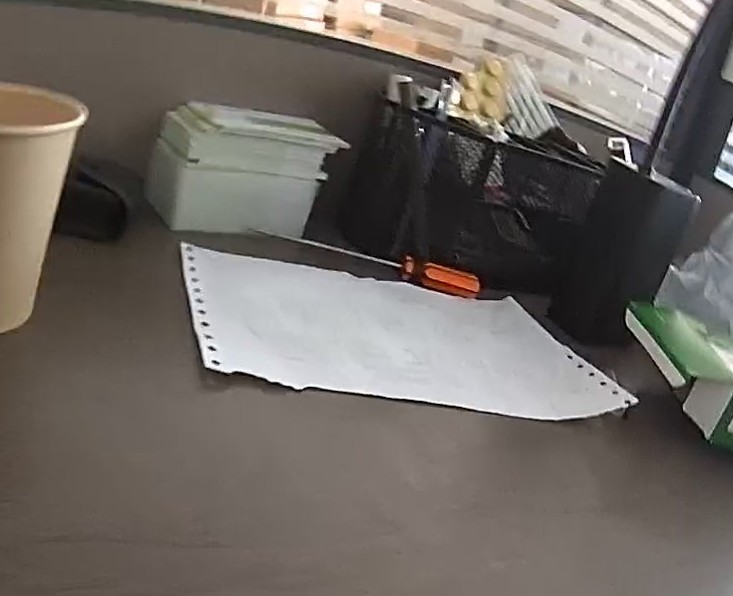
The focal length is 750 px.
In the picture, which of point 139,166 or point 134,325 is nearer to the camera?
point 134,325

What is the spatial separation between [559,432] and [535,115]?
0.312 metres

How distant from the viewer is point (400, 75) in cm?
53.4

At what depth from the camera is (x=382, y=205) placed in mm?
504

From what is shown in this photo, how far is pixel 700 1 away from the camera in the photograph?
67.6 centimetres

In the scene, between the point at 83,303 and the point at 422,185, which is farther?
the point at 422,185

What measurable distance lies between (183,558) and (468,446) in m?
0.154

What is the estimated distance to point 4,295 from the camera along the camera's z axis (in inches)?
11.01

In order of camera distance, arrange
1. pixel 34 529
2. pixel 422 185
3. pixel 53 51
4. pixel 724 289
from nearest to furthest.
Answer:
pixel 34 529 < pixel 53 51 < pixel 422 185 < pixel 724 289

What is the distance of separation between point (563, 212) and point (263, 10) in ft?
0.818

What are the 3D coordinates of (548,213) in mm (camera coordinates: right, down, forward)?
(131, -63, 527)

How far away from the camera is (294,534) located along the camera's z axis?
0.782ft

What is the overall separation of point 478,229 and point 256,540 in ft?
1.084

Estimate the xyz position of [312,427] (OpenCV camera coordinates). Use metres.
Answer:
(-0.022, 0.052, 0.299)

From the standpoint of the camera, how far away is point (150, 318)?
1.108ft

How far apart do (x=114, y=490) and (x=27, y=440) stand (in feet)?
0.125

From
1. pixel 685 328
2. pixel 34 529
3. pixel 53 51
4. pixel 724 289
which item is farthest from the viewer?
pixel 724 289

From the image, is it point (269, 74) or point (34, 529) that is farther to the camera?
point (269, 74)

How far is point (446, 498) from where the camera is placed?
286 mm

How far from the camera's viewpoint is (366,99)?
20.91 inches

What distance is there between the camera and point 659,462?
0.381m

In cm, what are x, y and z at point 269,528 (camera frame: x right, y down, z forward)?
(-3.1, 7.6, 23.7)

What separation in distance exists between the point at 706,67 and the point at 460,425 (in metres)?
0.586
